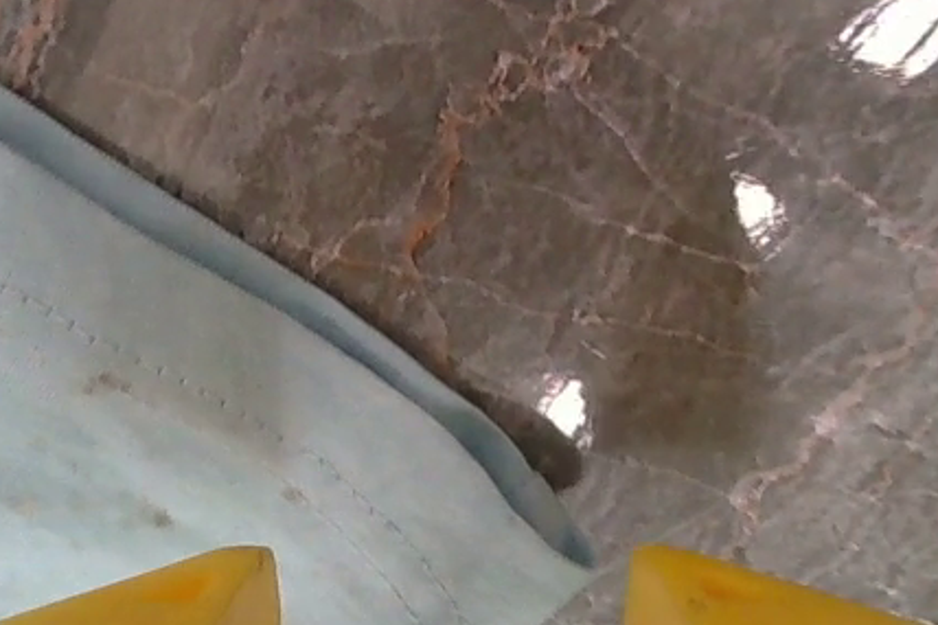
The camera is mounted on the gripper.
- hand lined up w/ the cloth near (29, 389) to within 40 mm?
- no
